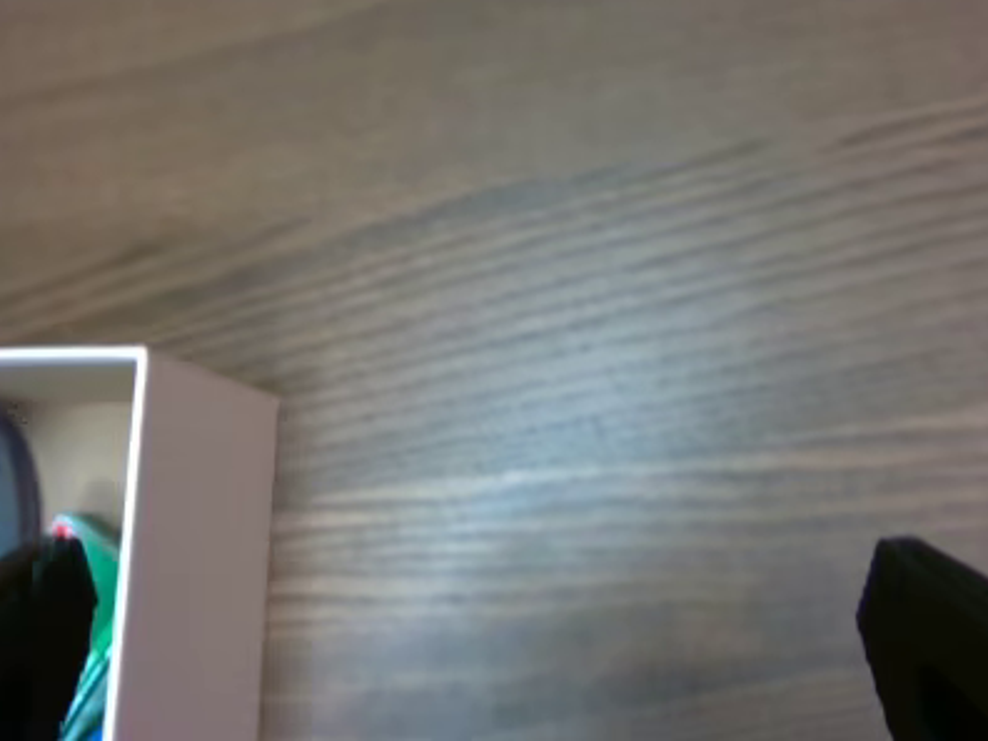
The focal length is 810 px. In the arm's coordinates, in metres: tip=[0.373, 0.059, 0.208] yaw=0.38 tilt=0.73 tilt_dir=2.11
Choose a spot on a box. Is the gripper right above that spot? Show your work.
Box: at (153, 437)
Spot straight below the gripper: (545, 546)
Error right in the picture ≈ -0.109 m
Error up in the picture ≈ 0.031 m
Picture right, in the arm's axes = (cos(yaw), sin(yaw)) = (cos(0.38), sin(0.38)) = (0.929, 0.371)
Picture up, in the arm's axes = (-sin(yaw), cos(yaw)) = (-0.371, 0.929)
Move = error right * picture right + error up * picture up = -0.109 * (0.929, 0.371) + 0.031 * (-0.371, 0.929) = (-0.113, -0.012) m
Target = tip + move = (0.373, 0.059) + (-0.113, -0.012) = (0.260, 0.047) m
Distance to move = sqrt((-0.113)^2 + (-0.012)^2) = 0.114 m
Lined up (within 0.02 m)? 0.114 >= 0.02, so no
